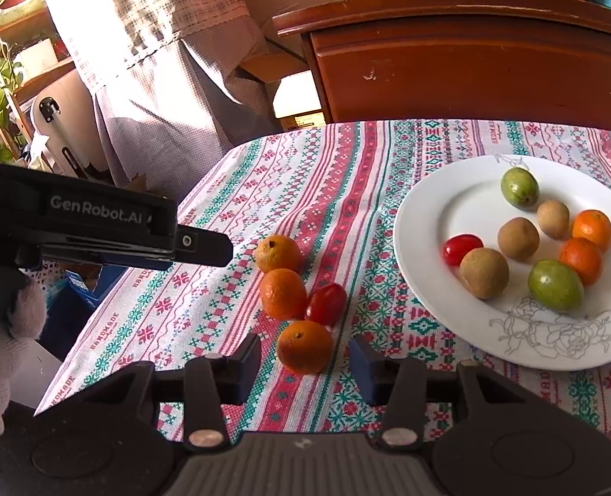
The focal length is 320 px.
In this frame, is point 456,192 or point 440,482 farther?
point 456,192

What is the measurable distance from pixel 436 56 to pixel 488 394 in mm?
344

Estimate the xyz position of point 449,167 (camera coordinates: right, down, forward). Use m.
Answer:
(0.122, -0.069, 0.255)

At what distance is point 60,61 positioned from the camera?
593mm

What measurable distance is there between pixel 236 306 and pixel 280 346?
9.2 cm

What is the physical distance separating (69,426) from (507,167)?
315 millimetres

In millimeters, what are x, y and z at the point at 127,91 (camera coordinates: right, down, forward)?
(-318, -286, 481)

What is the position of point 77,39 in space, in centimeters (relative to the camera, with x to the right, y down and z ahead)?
(-43.6, -41.2, 42.2)

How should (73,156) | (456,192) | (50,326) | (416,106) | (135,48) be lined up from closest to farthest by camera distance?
(456,192) → (416,106) → (135,48) → (50,326) → (73,156)

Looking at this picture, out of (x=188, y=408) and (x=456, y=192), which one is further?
(x=456, y=192)

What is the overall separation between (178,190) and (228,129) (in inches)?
6.22

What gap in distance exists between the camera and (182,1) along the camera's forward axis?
0.40 meters

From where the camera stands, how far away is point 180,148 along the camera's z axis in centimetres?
55.6

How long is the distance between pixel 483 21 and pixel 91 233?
1.212 ft

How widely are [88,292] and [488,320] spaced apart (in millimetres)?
546

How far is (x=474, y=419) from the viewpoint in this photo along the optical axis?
2.19 inches

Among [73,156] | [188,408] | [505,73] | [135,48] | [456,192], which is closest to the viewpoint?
[188,408]

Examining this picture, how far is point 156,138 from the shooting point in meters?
0.54

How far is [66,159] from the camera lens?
0.60 meters

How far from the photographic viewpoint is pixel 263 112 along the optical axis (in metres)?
0.55

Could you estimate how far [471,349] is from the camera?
148 mm

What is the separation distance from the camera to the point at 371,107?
36.6cm

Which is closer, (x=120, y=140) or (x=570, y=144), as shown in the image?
(x=570, y=144)
